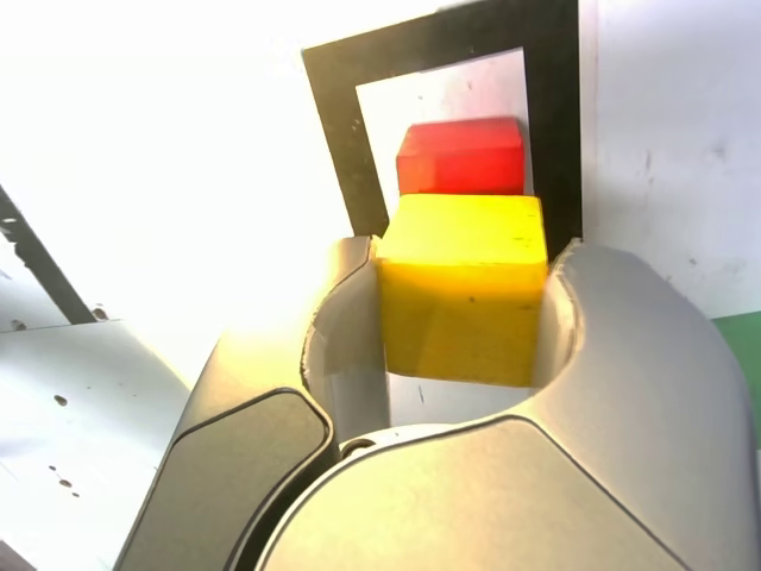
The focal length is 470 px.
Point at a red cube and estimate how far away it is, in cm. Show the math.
Pixel: (460, 157)
Edge pixels: (397, 155), (526, 155)
Apparent size = 526 - 397 = 129 px
Actual size ≈ 4.0 cm
Depth = focal length · actual size / apparent size = 470 · 4.0 / 129 = 14.6 cm
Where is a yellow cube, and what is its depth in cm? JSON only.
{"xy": [463, 286], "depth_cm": 11.3}
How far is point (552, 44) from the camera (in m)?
0.16
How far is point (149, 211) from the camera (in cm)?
22.3
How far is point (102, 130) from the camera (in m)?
0.20
